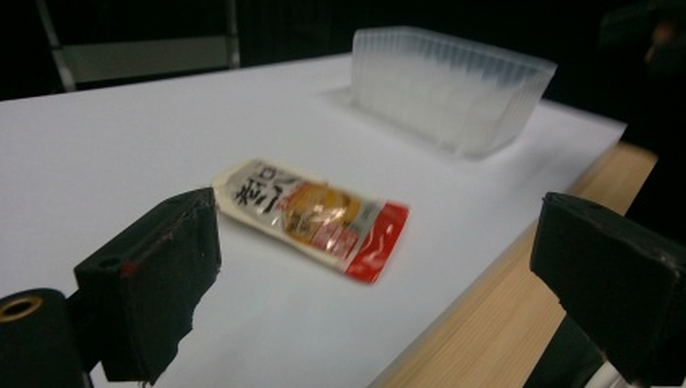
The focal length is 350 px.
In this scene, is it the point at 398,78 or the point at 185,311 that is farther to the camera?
the point at 398,78

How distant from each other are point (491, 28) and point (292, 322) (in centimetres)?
123.2

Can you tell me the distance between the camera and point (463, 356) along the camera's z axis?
225mm

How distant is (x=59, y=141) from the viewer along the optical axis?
34.3 centimetres

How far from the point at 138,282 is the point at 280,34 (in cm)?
250.8

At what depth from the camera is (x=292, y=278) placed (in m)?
0.24

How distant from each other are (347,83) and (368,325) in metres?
0.47

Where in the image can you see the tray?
(453, 86)

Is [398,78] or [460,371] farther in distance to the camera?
[398,78]

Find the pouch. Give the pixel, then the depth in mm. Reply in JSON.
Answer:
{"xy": [313, 215], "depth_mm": 267}

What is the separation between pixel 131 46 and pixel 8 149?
5.454 ft

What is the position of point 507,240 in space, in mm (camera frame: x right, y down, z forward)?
(140, 39, 298)

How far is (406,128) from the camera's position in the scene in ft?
1.48

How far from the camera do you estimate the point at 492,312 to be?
257 millimetres

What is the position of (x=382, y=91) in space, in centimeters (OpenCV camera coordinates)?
(5.1, -13.3, 45.4)

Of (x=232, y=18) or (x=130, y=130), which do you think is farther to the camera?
(x=232, y=18)

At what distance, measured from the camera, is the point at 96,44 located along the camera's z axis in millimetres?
1567

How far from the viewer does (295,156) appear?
374 mm

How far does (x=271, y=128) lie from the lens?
0.42 meters
